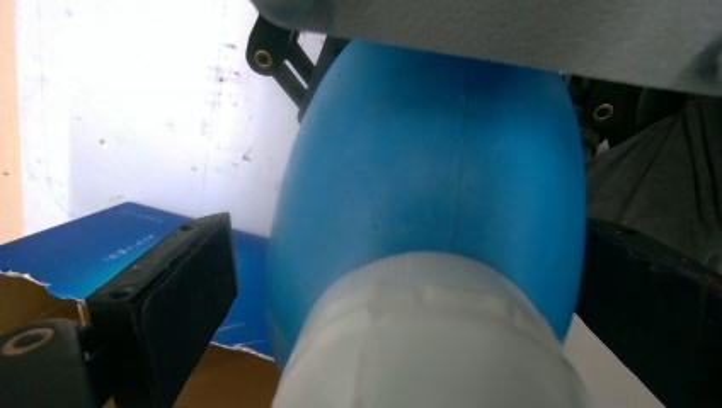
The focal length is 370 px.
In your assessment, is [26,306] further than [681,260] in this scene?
Yes

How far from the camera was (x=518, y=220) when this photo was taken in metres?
0.07

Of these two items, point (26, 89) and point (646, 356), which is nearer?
point (646, 356)

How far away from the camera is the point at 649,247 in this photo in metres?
0.08

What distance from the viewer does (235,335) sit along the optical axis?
0.24 m

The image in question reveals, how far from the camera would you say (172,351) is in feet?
0.23

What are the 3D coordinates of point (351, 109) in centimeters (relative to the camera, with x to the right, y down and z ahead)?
(-0.2, -1.9, 7.3)

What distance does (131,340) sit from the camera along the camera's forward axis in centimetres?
6.0

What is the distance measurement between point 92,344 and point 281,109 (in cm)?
31.4

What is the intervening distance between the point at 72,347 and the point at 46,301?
0.37 metres

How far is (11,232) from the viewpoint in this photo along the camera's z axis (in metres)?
0.43

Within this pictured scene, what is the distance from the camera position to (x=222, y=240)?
0.304 feet

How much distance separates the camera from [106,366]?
0.199 ft

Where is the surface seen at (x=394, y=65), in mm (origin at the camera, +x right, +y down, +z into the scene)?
(6, -27, 71)

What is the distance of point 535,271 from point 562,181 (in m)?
0.02

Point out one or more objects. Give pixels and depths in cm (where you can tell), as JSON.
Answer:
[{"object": "blue bottle", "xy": [435, 170], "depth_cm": 6.7}, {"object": "white cap", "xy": [426, 339]}, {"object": "open blue cardboard box", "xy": [111, 247], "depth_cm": 30.1}]

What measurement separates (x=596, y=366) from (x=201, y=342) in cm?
45.3
